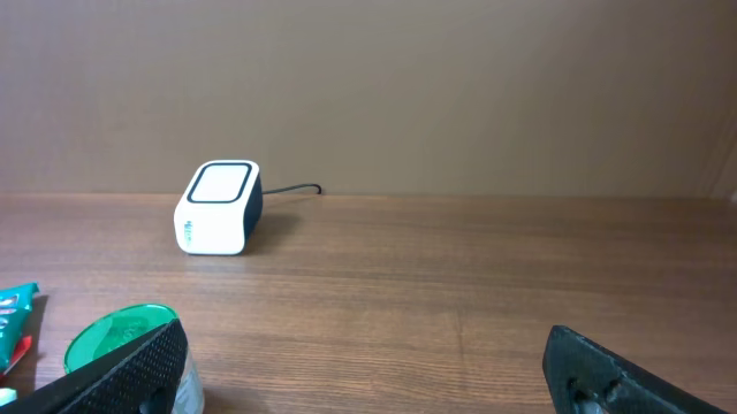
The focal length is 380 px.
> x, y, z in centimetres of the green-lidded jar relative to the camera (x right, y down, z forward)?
[-15.5, 7.8, 25.1]
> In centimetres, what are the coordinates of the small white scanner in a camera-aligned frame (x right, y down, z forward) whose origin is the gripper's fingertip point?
[-18.1, -3.8, 37.6]
